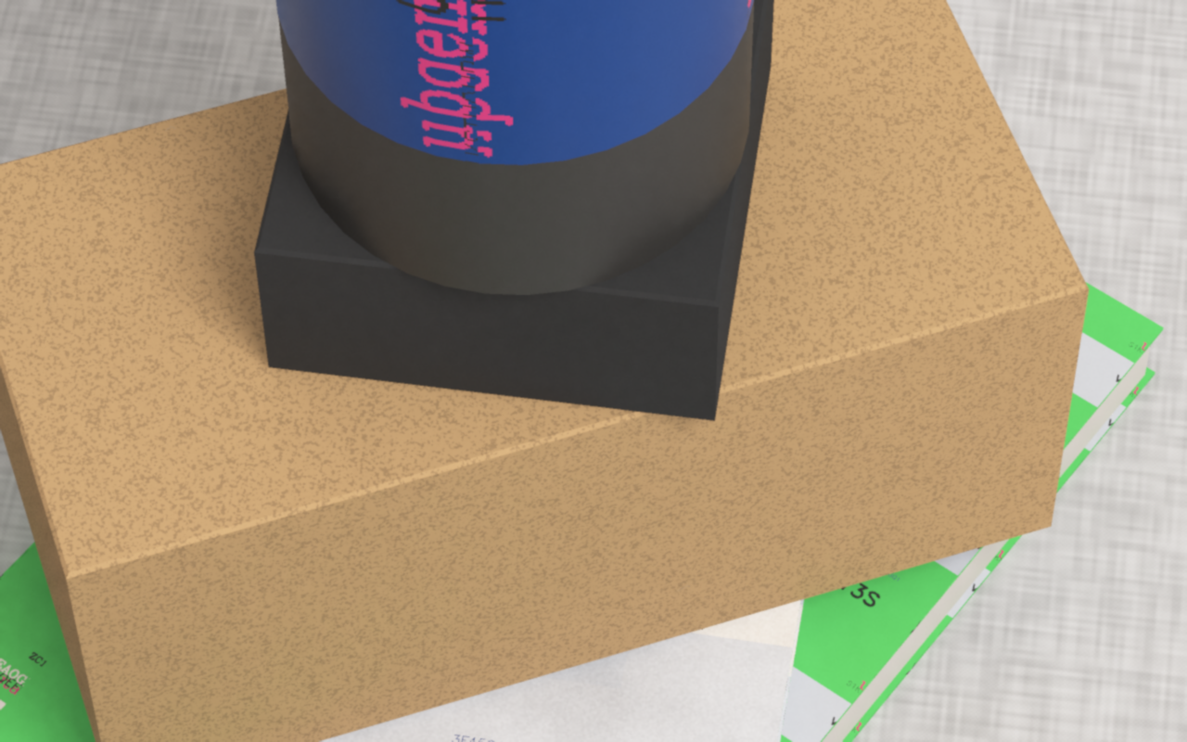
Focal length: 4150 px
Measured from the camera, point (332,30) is 723 mm away.
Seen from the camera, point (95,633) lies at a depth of 799 mm.
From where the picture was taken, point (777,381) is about 806 mm away.
